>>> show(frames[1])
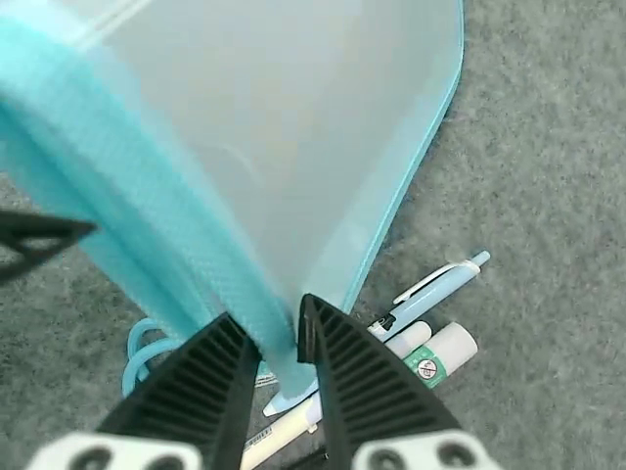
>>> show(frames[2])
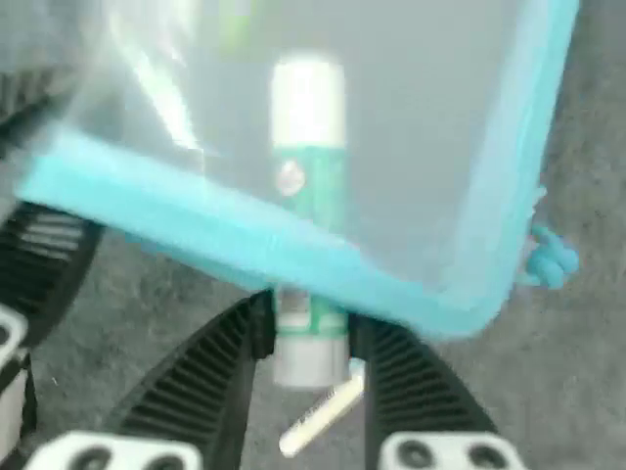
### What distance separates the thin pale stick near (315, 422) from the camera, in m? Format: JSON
{"estimate_m": 0.241}

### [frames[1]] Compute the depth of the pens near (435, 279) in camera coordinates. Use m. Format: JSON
{"estimate_m": 0.238}

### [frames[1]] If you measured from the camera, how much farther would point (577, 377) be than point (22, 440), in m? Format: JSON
{"estimate_m": 0.048}

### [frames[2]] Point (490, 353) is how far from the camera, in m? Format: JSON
{"estimate_m": 0.238}

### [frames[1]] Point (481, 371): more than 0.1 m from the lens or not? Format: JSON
{"estimate": true}

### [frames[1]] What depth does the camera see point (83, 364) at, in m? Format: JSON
{"estimate_m": 0.211}

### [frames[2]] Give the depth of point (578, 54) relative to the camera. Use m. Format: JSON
{"estimate_m": 0.194}

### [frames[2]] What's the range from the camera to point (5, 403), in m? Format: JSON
{"estimate_m": 0.223}

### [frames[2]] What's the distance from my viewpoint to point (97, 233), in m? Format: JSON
{"estimate_m": 0.112}

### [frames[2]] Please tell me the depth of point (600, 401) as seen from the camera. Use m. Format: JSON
{"estimate_m": 0.248}

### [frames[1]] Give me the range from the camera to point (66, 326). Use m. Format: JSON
{"estimate_m": 0.210}

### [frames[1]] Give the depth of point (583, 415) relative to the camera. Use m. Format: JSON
{"estimate_m": 0.253}

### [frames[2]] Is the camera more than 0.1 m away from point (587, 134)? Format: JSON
{"estimate": true}

